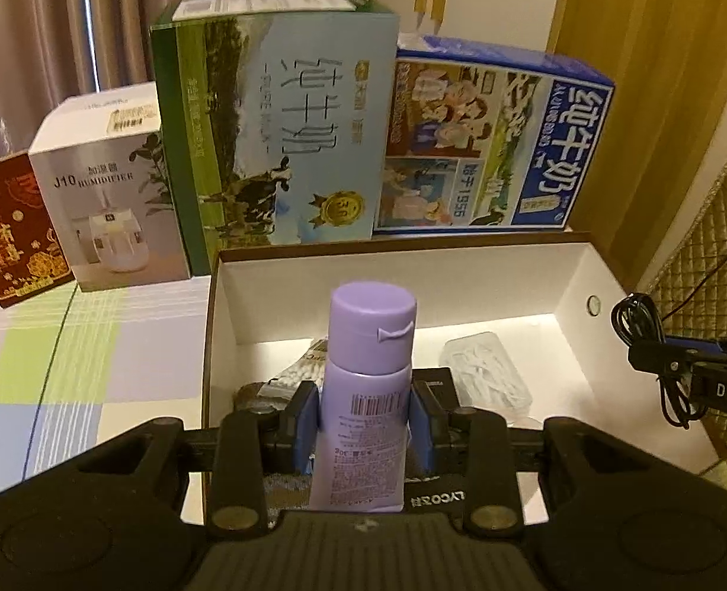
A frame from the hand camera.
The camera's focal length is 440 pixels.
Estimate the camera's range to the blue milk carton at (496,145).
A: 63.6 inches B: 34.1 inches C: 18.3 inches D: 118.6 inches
C
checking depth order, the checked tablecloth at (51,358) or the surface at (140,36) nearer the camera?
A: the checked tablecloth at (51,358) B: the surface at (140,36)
A
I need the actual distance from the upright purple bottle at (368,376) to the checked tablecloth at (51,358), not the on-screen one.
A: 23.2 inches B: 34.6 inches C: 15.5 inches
C
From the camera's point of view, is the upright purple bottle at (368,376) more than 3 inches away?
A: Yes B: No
A
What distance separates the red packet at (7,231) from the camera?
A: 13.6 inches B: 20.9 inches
A
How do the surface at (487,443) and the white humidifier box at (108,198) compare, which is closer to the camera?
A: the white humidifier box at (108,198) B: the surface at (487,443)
B
